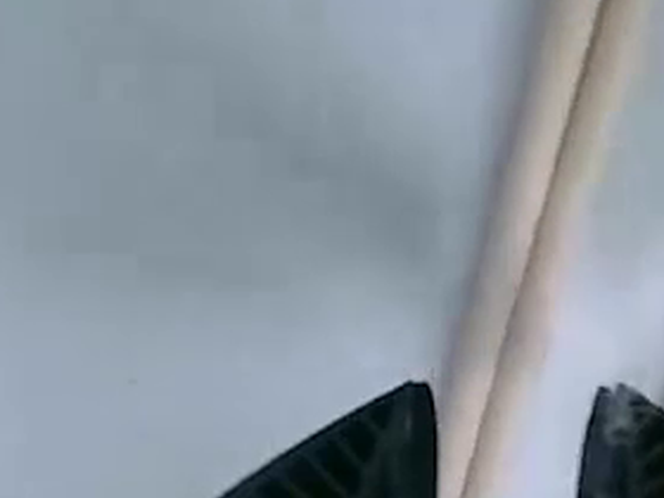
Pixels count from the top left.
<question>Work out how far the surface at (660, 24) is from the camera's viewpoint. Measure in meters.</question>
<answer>0.126 m</answer>
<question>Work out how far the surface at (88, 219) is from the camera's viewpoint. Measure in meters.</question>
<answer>0.145 m</answer>
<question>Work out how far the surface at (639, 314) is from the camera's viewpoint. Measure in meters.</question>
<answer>0.140 m</answer>
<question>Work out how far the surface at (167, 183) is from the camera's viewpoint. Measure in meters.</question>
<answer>0.142 m</answer>
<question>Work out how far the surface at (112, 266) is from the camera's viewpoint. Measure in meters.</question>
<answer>0.147 m</answer>
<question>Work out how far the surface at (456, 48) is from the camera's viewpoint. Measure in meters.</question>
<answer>0.131 m</answer>
